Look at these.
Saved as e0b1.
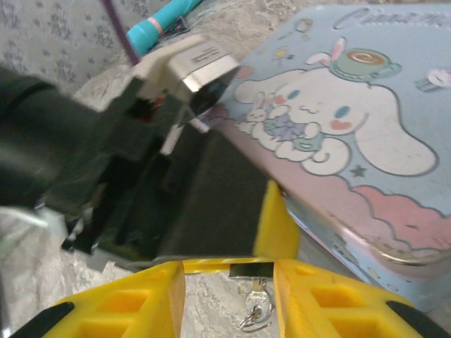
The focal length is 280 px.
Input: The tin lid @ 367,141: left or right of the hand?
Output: Hmm, right.
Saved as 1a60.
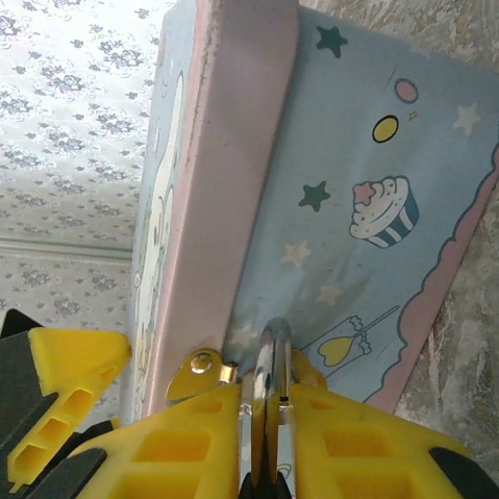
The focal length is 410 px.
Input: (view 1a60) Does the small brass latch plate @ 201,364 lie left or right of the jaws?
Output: Looks like left.
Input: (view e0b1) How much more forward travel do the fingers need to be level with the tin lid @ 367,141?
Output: 43 mm along the approach axis.
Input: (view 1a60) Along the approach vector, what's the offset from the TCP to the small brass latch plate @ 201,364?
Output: Roughly 7 mm.
